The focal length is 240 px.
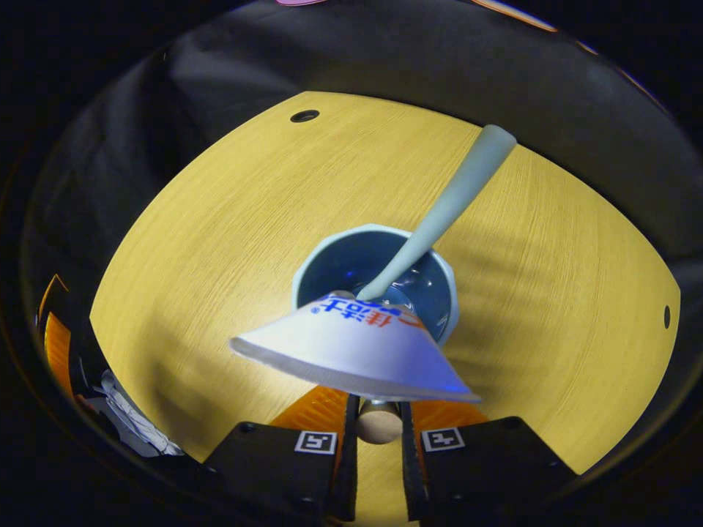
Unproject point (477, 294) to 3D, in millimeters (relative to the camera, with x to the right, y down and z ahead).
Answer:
(127, 35, 211)

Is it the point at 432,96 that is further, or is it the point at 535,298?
the point at 432,96

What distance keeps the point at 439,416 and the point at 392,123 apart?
0.461 m

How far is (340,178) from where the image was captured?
295mm

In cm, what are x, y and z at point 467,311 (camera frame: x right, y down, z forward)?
(11.3, 5.3, 20.5)

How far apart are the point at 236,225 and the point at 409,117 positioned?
0.376 meters

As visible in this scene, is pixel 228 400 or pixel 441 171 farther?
pixel 441 171

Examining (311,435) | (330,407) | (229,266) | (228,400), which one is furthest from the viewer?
(229,266)

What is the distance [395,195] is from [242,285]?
0.706 ft

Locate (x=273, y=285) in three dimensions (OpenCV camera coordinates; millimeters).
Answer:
(-83, 25, 239)

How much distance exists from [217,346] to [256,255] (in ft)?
0.419

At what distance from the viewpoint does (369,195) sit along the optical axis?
0.279m

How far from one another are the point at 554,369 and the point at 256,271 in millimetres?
359

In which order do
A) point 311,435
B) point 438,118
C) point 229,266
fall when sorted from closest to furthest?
point 311,435 < point 229,266 < point 438,118

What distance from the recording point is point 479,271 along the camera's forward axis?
0.221m

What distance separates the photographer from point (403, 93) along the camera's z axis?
0.356 metres

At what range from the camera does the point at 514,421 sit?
5.6cm

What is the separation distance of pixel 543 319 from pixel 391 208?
0.230 metres

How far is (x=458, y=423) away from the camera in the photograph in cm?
6.9

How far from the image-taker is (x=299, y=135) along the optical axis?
359mm

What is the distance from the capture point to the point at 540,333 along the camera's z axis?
0.181 m

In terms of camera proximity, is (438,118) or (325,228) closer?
(325,228)

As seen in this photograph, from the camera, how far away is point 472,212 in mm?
253
